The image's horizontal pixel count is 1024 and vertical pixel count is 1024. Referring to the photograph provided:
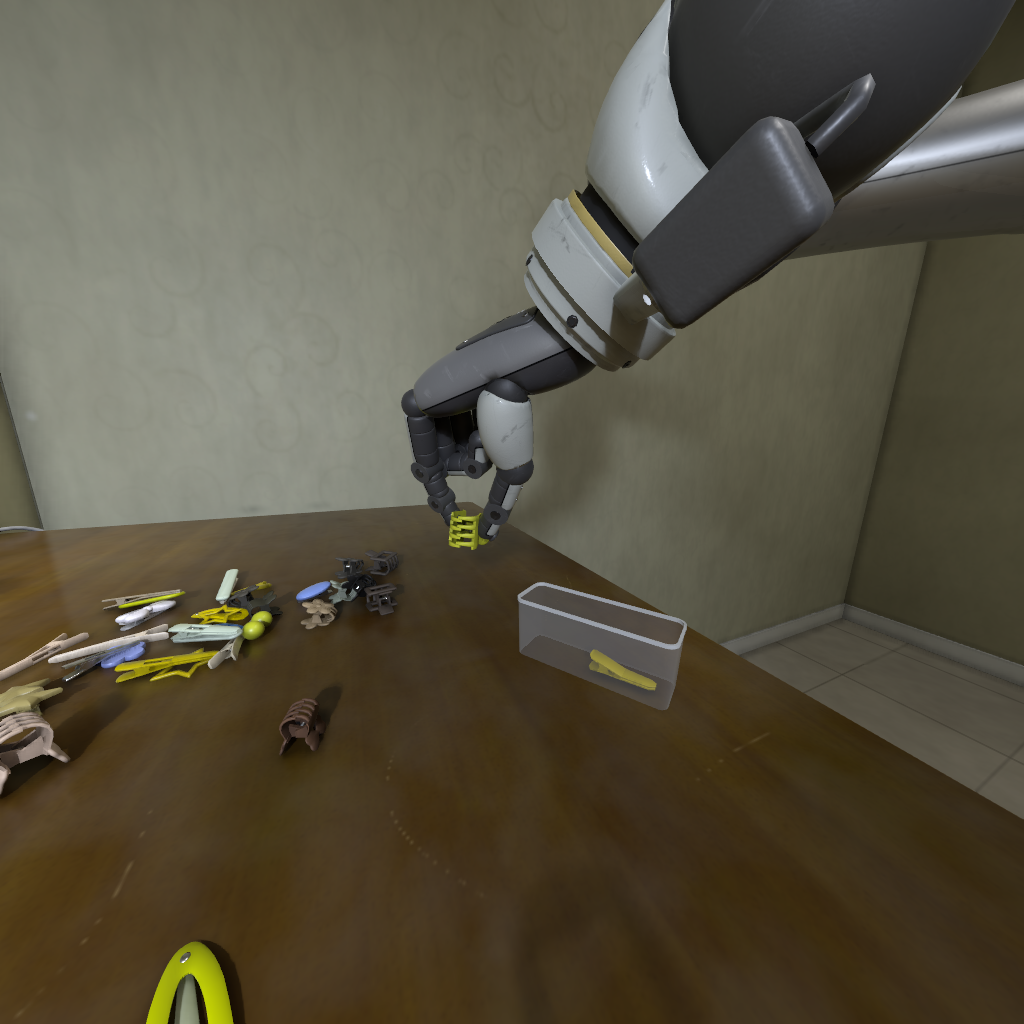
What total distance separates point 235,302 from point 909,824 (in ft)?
3.118

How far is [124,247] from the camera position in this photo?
1.862 feet

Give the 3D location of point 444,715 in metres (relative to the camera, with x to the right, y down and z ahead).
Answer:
(-0.037, 0.111, 0.197)

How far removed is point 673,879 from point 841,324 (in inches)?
74.70

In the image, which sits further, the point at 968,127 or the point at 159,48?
the point at 159,48

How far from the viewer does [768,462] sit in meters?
1.344

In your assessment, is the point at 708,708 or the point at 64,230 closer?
the point at 708,708

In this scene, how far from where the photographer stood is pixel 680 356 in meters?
1.070

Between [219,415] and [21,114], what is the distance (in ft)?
1.427

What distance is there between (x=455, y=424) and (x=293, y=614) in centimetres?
22.3

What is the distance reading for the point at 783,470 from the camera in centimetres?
139.2

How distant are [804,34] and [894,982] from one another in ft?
0.786

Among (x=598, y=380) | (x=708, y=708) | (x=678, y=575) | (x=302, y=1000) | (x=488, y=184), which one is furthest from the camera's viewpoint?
(x=678, y=575)

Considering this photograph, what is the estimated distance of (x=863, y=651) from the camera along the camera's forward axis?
5.086 ft

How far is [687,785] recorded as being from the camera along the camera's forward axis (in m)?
0.160

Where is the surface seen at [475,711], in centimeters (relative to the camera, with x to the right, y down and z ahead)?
(-2.0, 11.1, 20.0)

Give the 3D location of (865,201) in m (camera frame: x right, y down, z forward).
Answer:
(0.265, -0.233, 0.270)

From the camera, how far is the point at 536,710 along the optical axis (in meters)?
0.201

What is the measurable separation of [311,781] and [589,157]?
25.8 cm

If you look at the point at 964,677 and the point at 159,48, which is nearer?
the point at 159,48

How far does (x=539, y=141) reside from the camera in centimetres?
78.7

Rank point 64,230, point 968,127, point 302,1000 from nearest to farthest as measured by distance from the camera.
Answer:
point 302,1000 → point 968,127 → point 64,230

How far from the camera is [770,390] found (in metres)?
1.266
